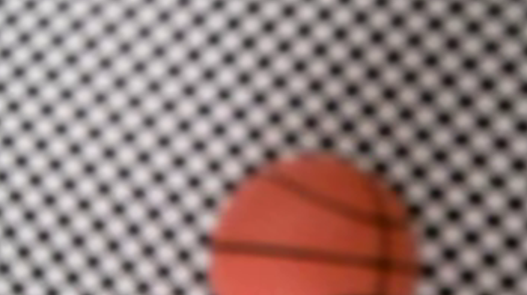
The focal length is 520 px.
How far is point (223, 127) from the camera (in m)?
0.19
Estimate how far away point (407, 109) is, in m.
0.18
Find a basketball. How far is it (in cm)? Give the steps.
Pixel: (315, 271)
Opposite edges: (215, 230), (412, 291)
Span in pixels = sqrt((412 - 215)**2 + (291 - 230)**2) = 206 px
Real span ~ 5.2 cm
Depth = focal length * real span / span in pixels = 520 * 5.2 / 206 = 13.1 cm
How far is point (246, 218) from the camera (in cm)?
12.9
